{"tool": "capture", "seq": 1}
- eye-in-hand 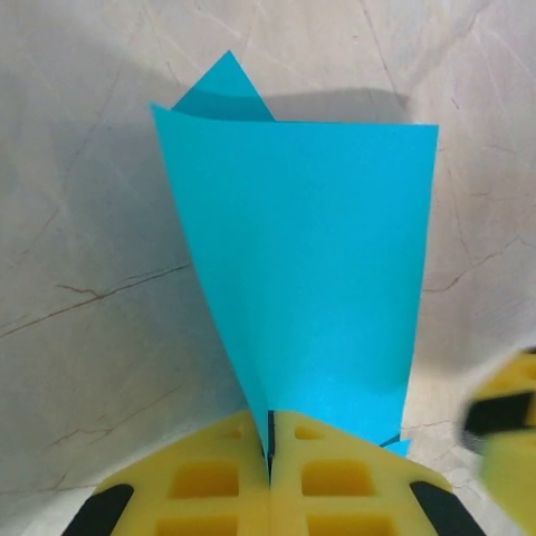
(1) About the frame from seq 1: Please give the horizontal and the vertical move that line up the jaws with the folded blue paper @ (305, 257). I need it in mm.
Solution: 9 to the right / 27 up
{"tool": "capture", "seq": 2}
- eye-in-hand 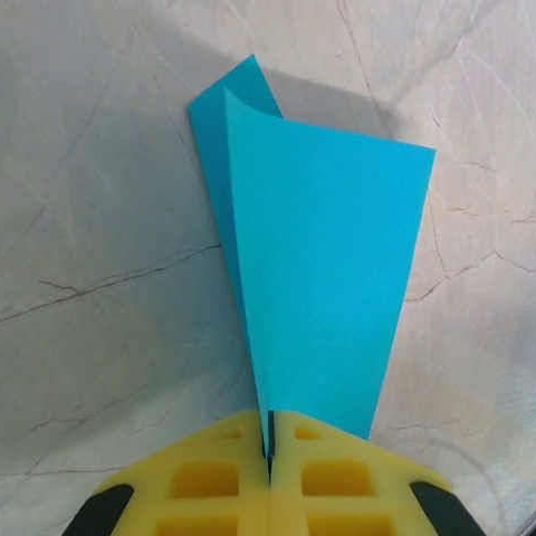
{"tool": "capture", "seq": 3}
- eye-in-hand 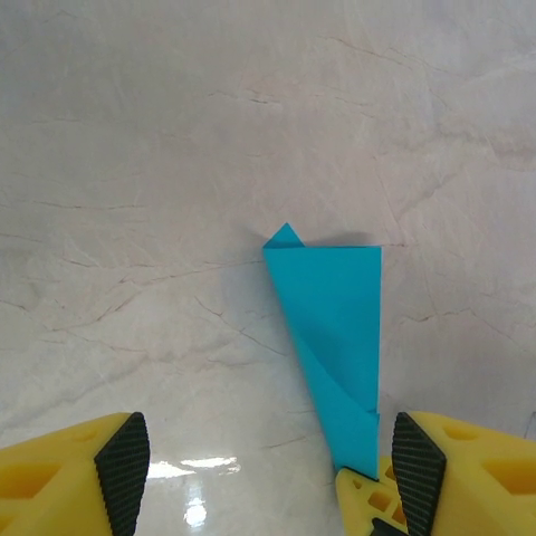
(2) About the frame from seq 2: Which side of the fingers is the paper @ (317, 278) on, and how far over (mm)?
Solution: 14 to the right
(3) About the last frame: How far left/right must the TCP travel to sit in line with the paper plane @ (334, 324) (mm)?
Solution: 38 to the right
